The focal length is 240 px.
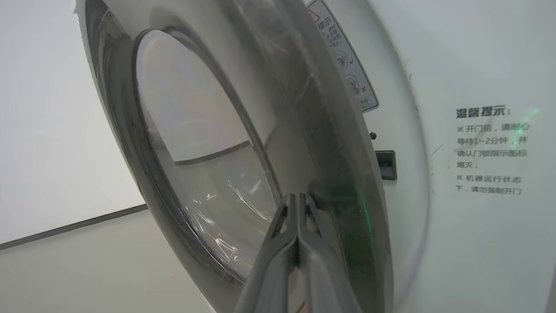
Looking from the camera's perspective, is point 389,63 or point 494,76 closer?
point 494,76

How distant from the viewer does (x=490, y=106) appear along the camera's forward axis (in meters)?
0.100

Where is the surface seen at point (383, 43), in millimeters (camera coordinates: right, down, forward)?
(54, -58, 123)

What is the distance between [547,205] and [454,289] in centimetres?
7.8

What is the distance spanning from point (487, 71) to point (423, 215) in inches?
3.57

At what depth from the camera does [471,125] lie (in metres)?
0.107

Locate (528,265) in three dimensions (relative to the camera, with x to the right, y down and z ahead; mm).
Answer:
(126, 55, 110)

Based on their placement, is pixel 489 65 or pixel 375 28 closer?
pixel 489 65

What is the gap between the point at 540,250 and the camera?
10.4cm

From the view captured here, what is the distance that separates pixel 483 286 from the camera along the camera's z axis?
12.9 cm

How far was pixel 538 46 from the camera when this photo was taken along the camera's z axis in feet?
0.272

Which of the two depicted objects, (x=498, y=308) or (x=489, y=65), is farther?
(x=498, y=308)

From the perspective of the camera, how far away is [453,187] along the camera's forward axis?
0.399 feet

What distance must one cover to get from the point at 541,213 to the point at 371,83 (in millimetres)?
103

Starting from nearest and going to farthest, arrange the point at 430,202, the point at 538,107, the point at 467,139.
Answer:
the point at 538,107, the point at 467,139, the point at 430,202

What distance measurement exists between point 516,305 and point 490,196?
6.9 cm

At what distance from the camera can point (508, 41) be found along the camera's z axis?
0.289 ft

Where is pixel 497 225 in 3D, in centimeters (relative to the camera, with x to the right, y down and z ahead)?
(11.1, 3.5, 11.4)

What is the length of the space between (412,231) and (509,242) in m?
0.053

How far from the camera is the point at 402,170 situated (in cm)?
15.0

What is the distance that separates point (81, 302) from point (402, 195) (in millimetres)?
1070

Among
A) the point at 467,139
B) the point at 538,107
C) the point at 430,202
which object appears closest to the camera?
the point at 538,107

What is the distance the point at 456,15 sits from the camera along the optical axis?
0.316 ft
